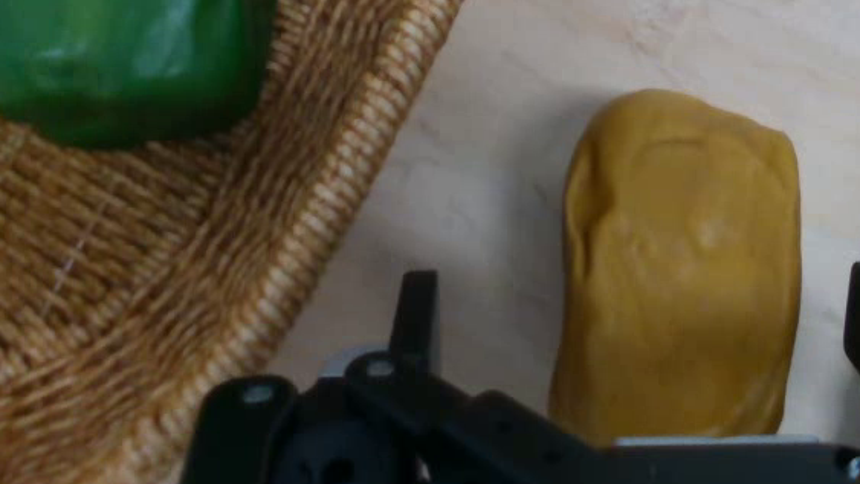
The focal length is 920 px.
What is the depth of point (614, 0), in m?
0.26
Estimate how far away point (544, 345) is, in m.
0.24
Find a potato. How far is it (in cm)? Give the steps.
Position in the image: (683, 197)
Endpoints: (566, 263), (799, 280)
Size in the image = sqrt((799 - 566)^2 + (280 - 263)^2) = 234 px
Real size: about 5.0 cm
Depth = focal length * real size / size in the image = 920 * 5.0 / 234 = 19.7 cm
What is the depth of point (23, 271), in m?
0.23
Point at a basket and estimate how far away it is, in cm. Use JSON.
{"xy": [161, 264], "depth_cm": 23.0}
